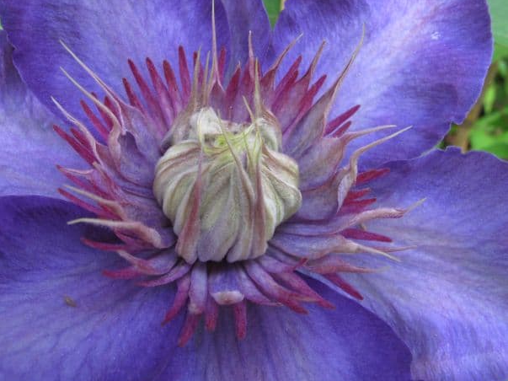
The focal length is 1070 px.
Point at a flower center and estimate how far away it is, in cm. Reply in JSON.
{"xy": [227, 185], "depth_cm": 16.1}
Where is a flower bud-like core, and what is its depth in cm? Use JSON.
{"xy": [226, 186], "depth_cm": 16.1}
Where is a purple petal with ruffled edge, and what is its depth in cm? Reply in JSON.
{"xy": [446, 268], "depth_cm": 17.8}
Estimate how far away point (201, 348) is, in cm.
16.9
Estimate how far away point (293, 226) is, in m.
0.172
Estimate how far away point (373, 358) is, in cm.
16.9
